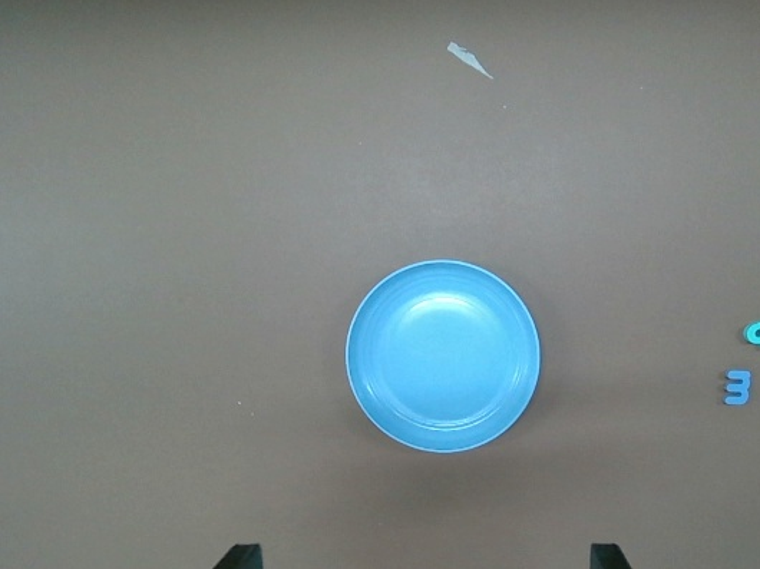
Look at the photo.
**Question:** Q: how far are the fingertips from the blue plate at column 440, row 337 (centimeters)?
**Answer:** 41.6

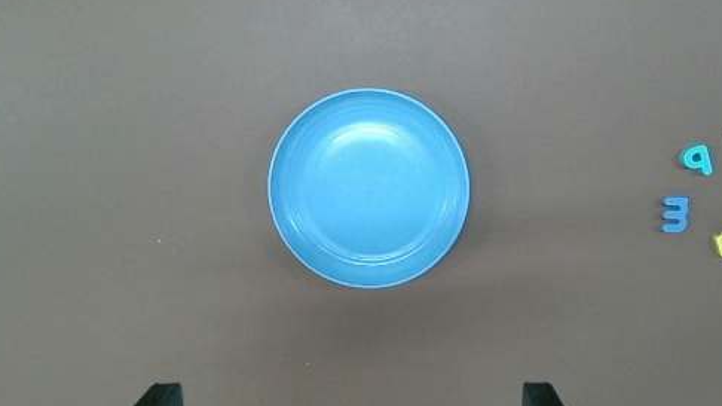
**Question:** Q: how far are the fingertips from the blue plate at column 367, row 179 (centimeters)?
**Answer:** 41.5

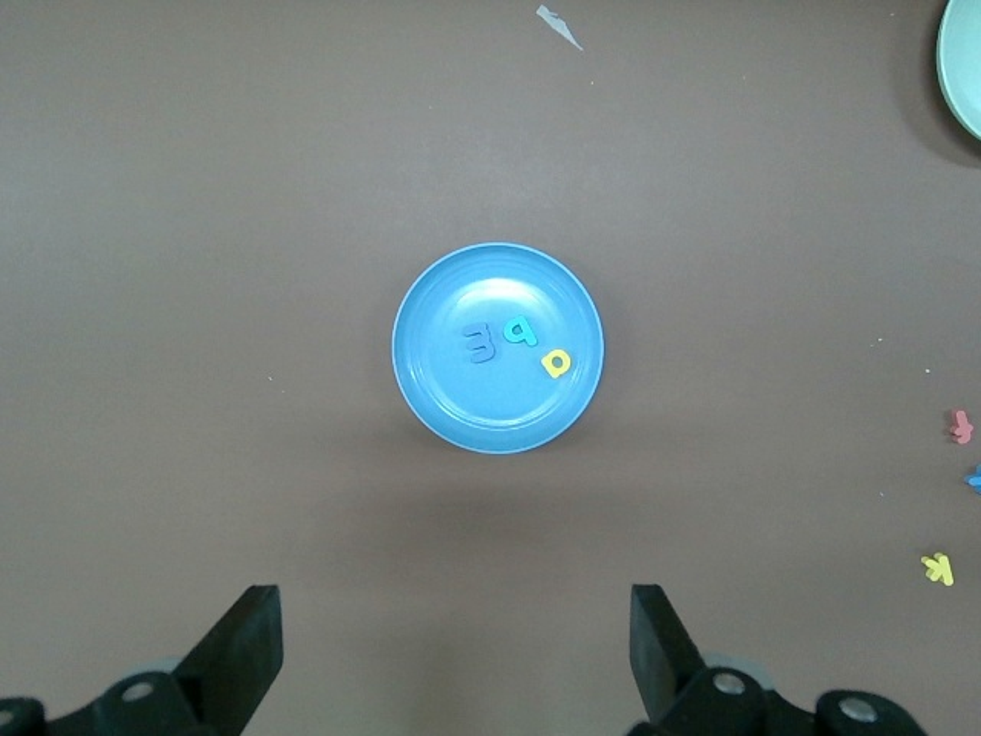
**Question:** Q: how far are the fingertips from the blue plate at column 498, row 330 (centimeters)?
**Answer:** 41.3

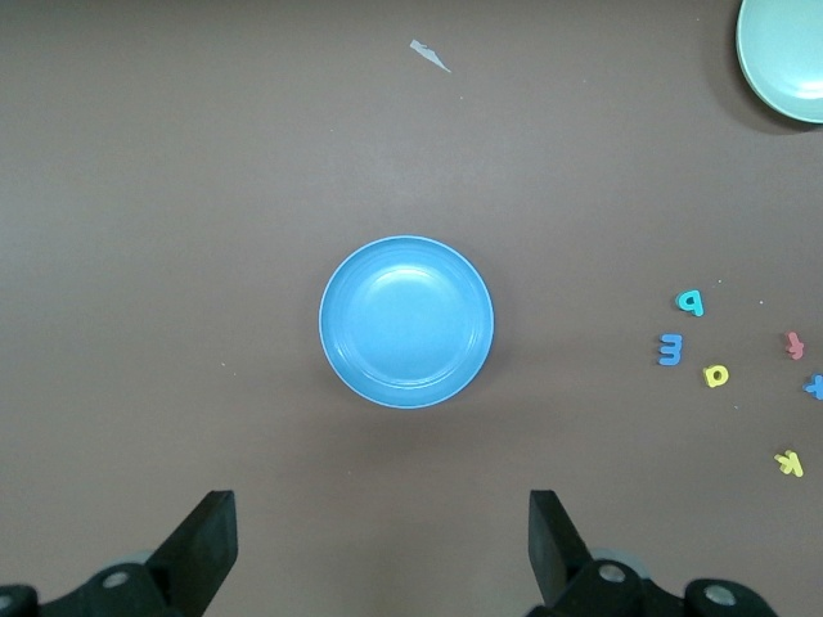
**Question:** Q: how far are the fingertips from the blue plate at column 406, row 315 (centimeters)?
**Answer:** 41.5

